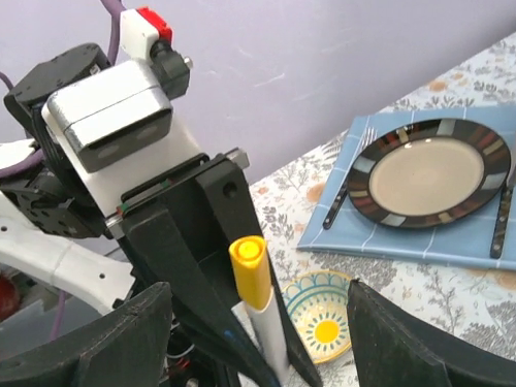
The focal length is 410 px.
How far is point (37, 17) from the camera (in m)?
0.544
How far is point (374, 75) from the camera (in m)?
0.752
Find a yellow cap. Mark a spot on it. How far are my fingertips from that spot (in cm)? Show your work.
Where the fingertips would meet: at (259, 292), depth ~ 14.9 cm
Yellow cap: at (248, 253), depth ~ 13.2 cm
Ahead = object depth - fingertip depth = 13.2 - 14.9 = -1.7 cm
Right of the fingertips ~ -0.4 cm
Down from the fingertips ~ -1.5 cm
Straight-line distance = sqrt(ahead**2 + right**2 + down**2) = sqrt((-1.7)**2 + (-0.4)**2 + (-1.5)**2) = 2.3 cm
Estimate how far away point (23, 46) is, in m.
0.559
